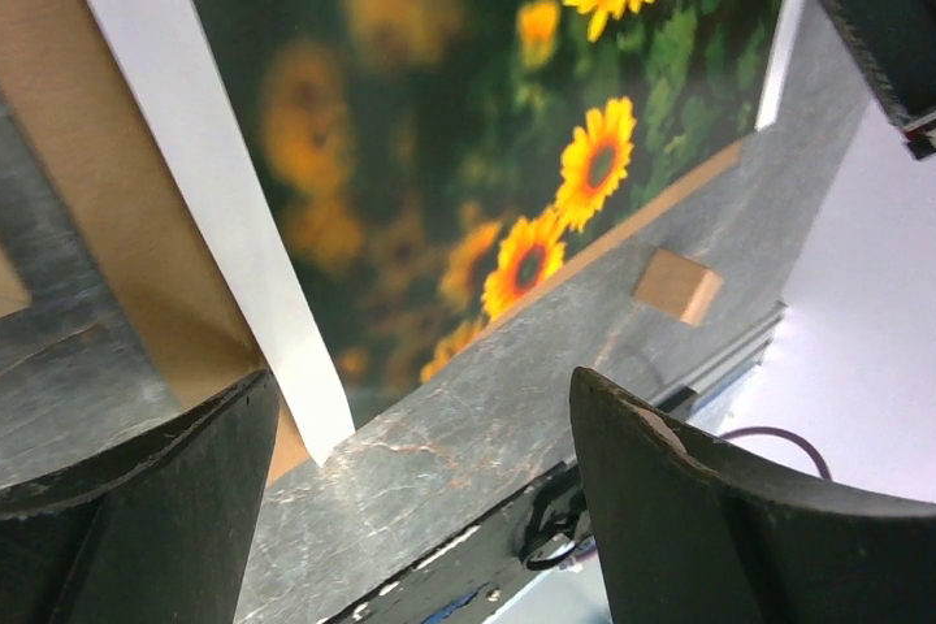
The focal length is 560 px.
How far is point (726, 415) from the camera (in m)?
0.61
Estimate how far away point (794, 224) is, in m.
0.47
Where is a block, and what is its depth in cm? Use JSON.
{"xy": [677, 286], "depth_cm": 28.9}
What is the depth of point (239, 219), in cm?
13.0
